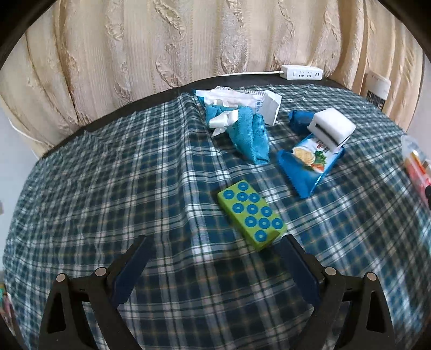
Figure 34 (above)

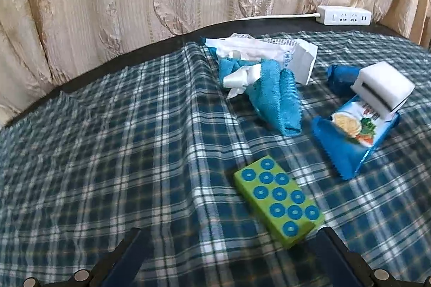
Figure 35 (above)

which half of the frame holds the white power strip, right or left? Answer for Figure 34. right
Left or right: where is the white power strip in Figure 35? right
